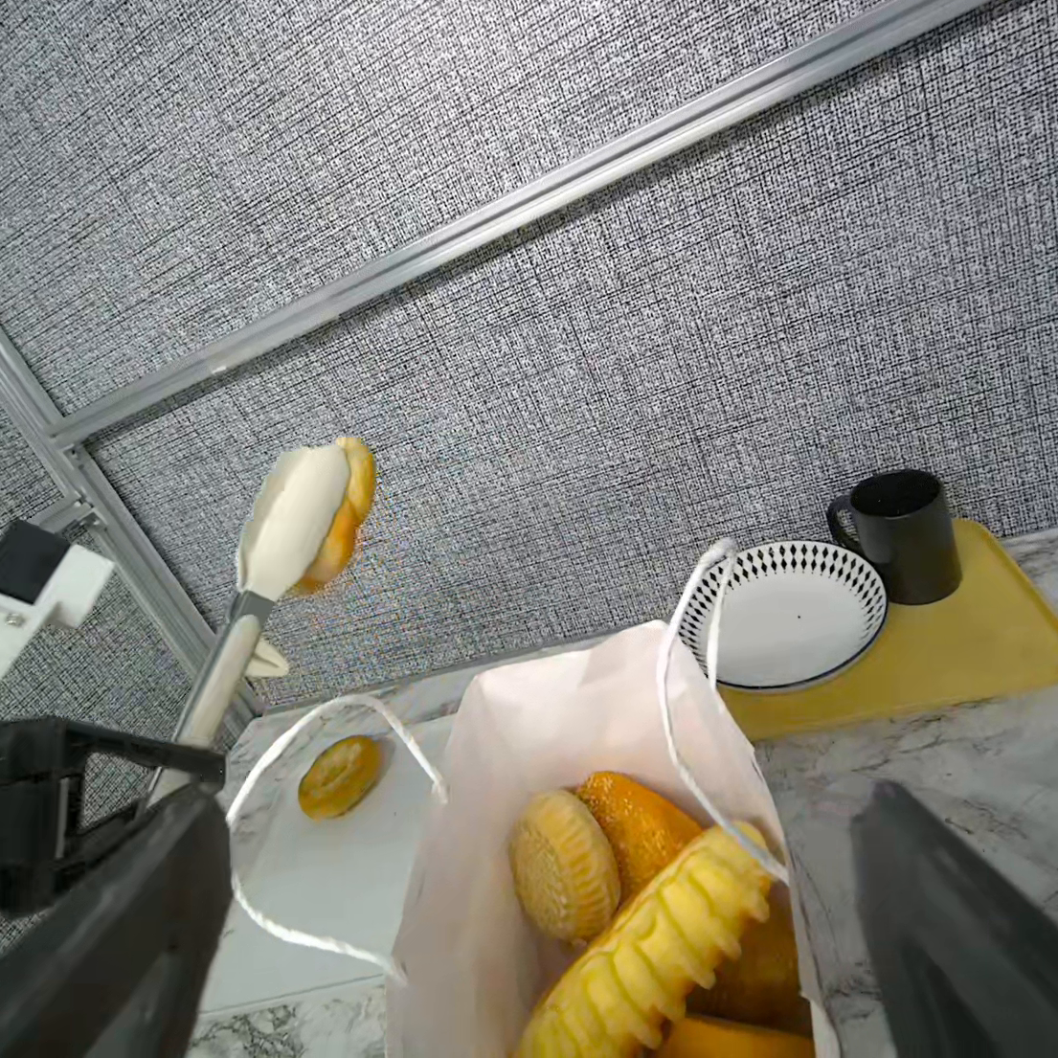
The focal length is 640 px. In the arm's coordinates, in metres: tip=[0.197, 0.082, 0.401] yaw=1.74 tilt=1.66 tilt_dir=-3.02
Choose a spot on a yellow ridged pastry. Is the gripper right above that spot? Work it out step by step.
Yellow ridged pastry: pixel (620, 992)
Spot straight below the gripper: below the picture
Error right in the picture ~ -0.058 m
Error up in the picture ~ 0.112 m
Picture right, in the arm's axes = (cos(yaw), sin(yaw)) = (cos(1.74), sin(1.74)) = (-0.168, 0.986)
Picture up, in the arm's axes = (-sin(yaw), cos(yaw)) = (-0.986, -0.168)
Move = error right * picture right + error up * picture up = -0.058 * (-0.168, 0.986) + 0.112 * (-0.986, -0.168) = (-0.101, -0.076) m
Target = tip + move = (0.197, 0.082) + (-0.101, -0.076) = (0.096, 0.006) m
Distance to move = sqrt((-0.101)**2 + (-0.076)**2) = 0.126 m
Lined up (within 0.02 m)? 0.126 >= 0.02, so no
